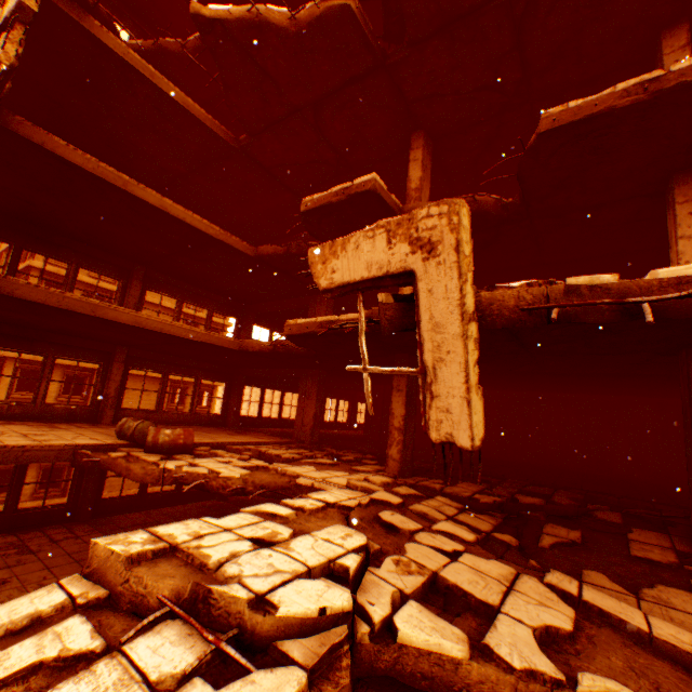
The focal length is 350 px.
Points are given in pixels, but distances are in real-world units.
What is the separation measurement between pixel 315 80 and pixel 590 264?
833 centimetres

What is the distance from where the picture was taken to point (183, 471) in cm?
639

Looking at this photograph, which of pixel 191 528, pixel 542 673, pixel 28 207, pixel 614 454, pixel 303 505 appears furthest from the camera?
pixel 614 454

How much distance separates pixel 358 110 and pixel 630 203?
6.51m

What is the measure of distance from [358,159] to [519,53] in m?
4.70

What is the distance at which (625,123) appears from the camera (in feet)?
16.7

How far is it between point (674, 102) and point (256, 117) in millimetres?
8741

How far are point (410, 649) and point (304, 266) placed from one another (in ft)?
33.5

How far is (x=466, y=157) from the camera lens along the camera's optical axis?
9.93m

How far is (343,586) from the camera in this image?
2.60 metres

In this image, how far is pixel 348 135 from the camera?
9.63 meters

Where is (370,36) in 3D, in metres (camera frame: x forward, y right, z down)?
(7.12, 0.50, -6.38)

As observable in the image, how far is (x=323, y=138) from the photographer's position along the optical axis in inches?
387

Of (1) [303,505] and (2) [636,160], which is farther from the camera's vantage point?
(2) [636,160]

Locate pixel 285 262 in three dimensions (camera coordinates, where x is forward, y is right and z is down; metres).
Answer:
(10.99, -1.91, -2.66)

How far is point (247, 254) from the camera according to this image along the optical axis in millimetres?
10766

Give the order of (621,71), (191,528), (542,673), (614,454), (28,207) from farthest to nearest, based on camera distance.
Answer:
(614,454), (28,207), (621,71), (191,528), (542,673)

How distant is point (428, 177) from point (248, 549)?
940 centimetres

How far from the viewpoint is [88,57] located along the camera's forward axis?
8070mm

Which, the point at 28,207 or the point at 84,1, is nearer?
the point at 84,1

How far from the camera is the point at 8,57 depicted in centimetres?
434

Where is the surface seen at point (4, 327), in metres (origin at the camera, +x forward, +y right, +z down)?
(9.66, -9.52, -0.53)

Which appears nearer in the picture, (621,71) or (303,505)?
(303,505)
